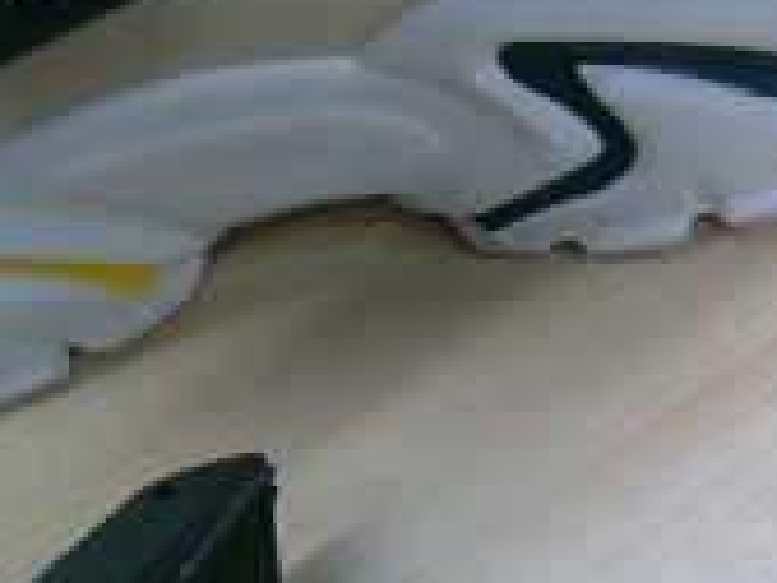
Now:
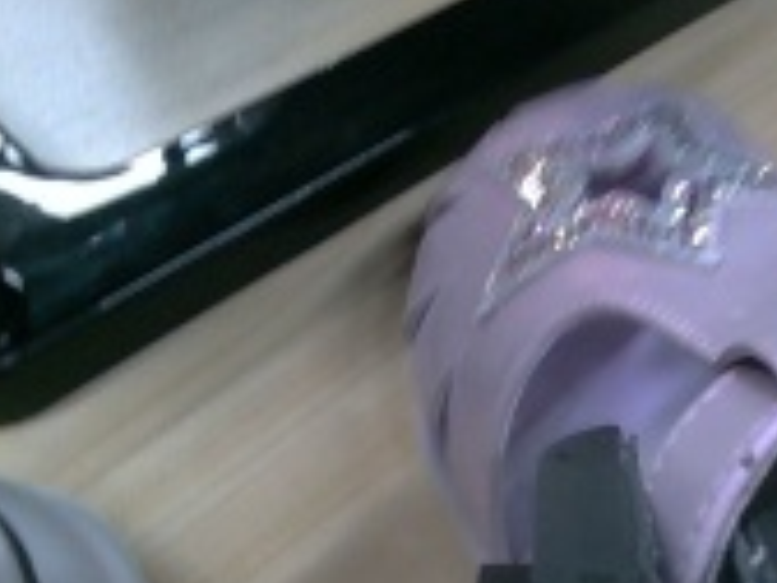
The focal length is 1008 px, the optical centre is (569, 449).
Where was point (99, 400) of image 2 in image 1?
out of view
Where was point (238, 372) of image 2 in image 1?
out of view
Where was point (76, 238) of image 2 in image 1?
out of view
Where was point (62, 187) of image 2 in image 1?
out of view
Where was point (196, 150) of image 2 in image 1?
out of view
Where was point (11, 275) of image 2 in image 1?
out of view
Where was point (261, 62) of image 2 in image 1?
out of view
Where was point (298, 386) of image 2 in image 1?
out of view
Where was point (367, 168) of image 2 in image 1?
out of view
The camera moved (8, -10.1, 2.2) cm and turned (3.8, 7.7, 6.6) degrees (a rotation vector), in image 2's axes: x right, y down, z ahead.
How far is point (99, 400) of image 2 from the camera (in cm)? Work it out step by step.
Same point in image 1: out of view, so can't triangulate
Estimated depth: about 16.8 cm
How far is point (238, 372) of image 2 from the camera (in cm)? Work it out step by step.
Same point in image 1: out of view, so can't triangulate
Estimated depth: about 17.3 cm
